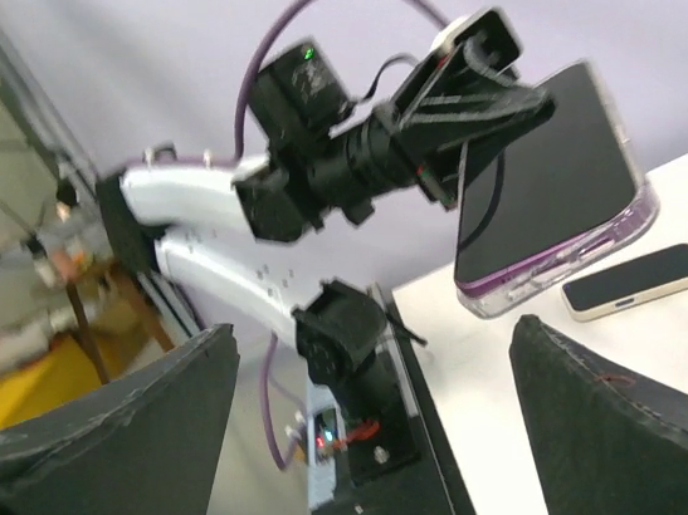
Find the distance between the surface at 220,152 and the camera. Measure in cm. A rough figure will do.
It's roughly 81cm from the lens.
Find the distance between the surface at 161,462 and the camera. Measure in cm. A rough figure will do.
It's roughly 10cm from the lens.
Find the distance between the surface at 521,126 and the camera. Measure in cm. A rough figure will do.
It's roughly 26cm from the lens.
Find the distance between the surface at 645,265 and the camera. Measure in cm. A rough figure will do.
It's roughly 59cm from the lens.
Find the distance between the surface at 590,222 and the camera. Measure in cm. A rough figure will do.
It's roughly 16cm from the lens.
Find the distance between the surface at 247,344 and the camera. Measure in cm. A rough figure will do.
It's roughly 89cm from the lens.
